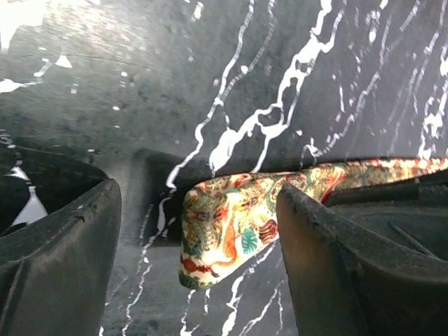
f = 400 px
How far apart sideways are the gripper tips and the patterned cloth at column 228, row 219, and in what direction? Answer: Roughly 1.3 cm to the right for the patterned cloth at column 228, row 219.
